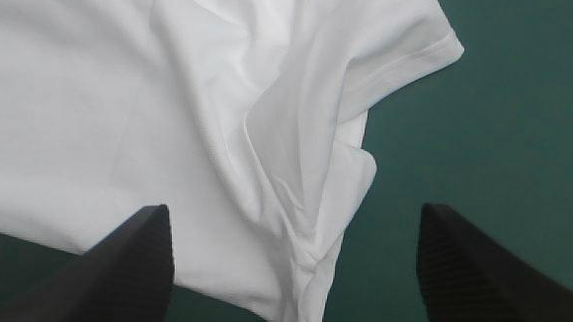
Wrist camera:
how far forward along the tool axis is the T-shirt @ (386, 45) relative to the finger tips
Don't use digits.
Nineteen centimetres
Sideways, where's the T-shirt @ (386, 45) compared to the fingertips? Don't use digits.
Six centimetres to the right
